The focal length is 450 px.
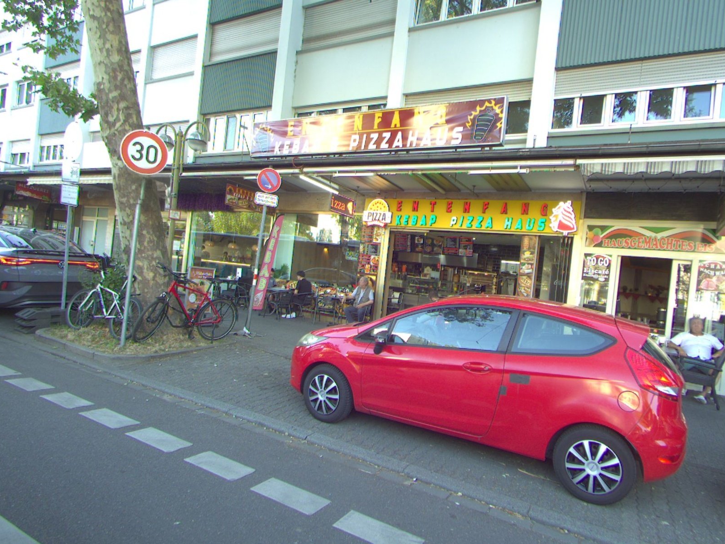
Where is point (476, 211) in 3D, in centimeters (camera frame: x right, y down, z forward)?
(252, -127, 980)

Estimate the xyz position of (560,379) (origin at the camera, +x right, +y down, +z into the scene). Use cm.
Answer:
(159, 82, 352)

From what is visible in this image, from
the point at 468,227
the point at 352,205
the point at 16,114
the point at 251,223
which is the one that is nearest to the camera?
the point at 468,227

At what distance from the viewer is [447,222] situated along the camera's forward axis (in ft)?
33.3

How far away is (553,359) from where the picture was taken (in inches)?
142

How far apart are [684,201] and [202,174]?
10.5 metres

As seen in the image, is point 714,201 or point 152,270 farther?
point 714,201

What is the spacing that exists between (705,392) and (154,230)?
880cm

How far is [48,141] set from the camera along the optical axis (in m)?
20.0

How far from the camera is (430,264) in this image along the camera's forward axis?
50.6ft

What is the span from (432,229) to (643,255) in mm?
4266

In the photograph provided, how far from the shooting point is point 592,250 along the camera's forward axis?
8593mm

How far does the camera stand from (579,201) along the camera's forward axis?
8.75m

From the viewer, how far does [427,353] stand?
13.3ft

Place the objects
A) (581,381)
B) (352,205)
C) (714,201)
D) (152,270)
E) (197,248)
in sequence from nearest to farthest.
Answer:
1. (581,381)
2. (152,270)
3. (714,201)
4. (352,205)
5. (197,248)

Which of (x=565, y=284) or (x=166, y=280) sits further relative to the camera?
(x=565, y=284)

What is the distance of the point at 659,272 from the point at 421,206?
7.77m

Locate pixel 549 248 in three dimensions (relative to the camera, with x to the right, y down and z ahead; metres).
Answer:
(5.28, -0.63, 12.47)

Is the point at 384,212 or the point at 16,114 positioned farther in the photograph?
the point at 16,114

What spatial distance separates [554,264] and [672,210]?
293 centimetres

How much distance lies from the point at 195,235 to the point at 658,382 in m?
14.1

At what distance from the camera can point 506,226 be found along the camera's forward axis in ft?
30.8

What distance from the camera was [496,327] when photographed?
4.07 m
